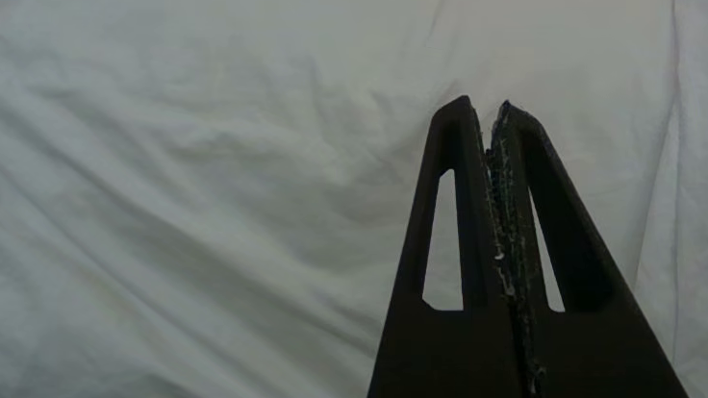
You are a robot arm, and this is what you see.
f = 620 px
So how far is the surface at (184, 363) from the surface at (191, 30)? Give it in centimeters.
Around 23.8 cm
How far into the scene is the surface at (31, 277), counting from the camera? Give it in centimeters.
Around 45.0 cm
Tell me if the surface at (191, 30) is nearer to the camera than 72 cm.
Yes
